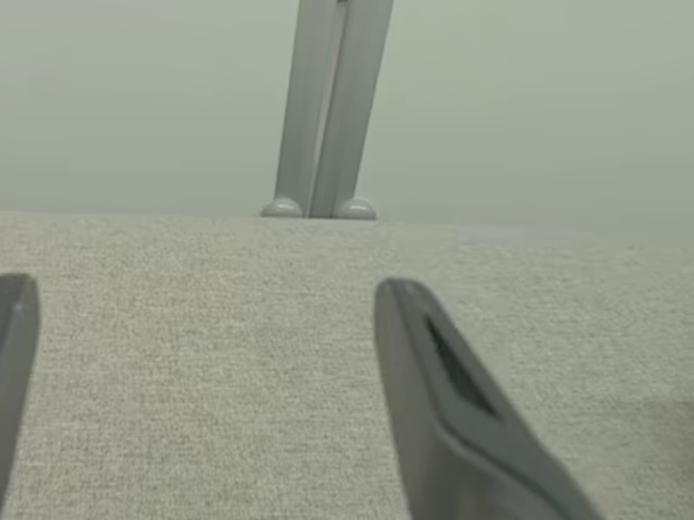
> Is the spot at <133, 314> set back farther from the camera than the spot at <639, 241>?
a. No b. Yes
a
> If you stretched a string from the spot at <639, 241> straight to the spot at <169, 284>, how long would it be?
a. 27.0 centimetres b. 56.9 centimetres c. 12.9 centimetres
a
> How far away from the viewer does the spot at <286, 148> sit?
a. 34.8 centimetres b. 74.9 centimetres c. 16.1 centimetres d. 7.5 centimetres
b
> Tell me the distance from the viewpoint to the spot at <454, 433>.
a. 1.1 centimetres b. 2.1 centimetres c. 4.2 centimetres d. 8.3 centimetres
d
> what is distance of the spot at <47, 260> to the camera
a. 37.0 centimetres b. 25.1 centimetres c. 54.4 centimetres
a
